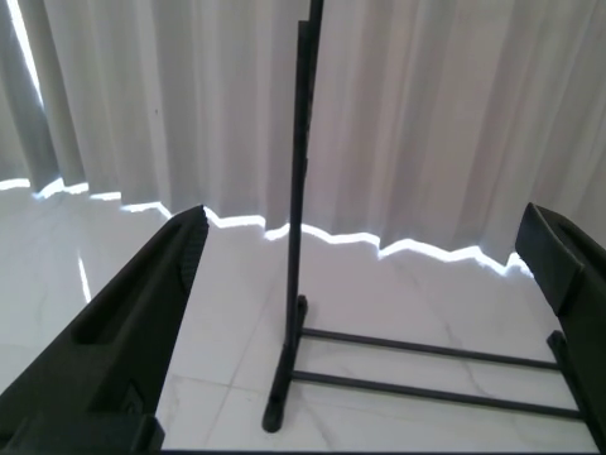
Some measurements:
[request] how much further is the surface at <500, 228> than the surface at <62, 279> from the cam
Measure in m.
[reply] 0.18
[request] Report the depth value at the surface at <445, 65>. Measure in m.
[reply] 1.21
[request] Tell me the distance from the viewpoint to the surface at <413, 254>. Measure in m.
[reply] 1.44
